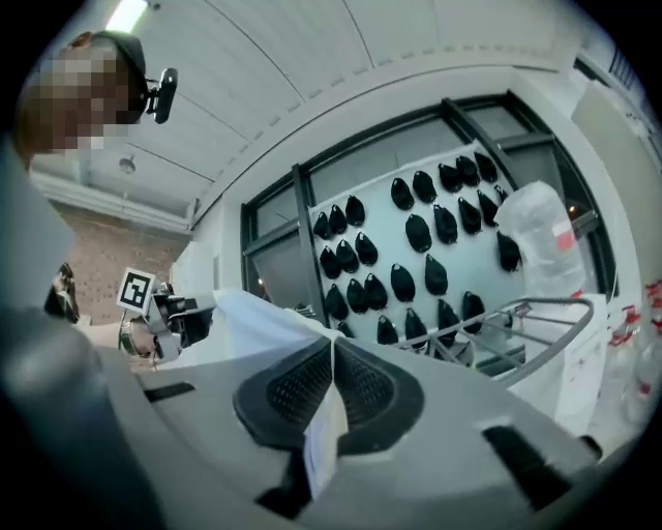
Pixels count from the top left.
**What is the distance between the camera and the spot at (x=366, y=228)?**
It's roughly 1186 mm from the lens.

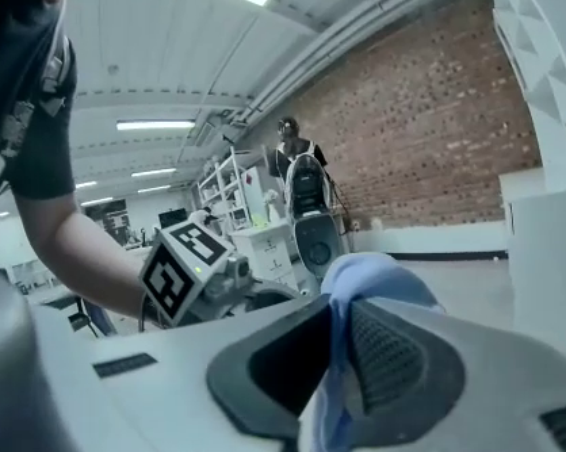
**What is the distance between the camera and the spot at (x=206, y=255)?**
It's roughly 224 mm from the lens.

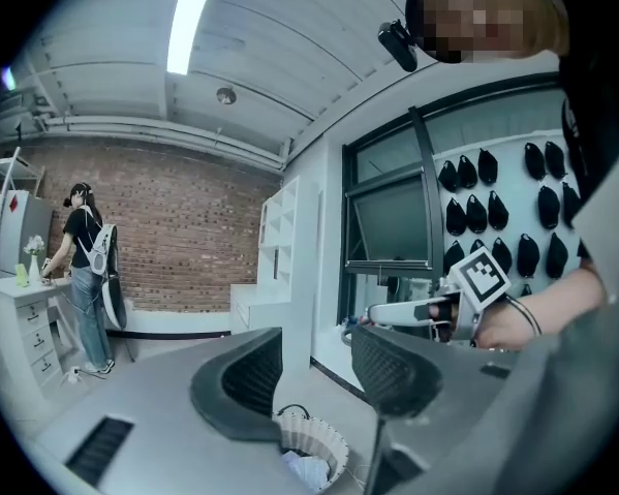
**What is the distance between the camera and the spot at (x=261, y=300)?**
It's roughly 1245 mm from the lens.

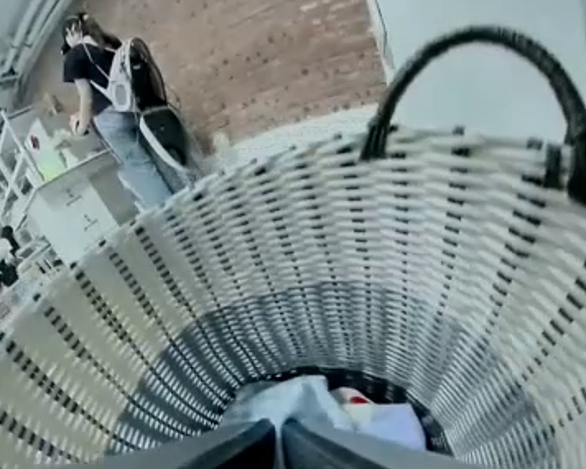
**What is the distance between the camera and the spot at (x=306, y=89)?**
It's roughly 1726 mm from the lens.

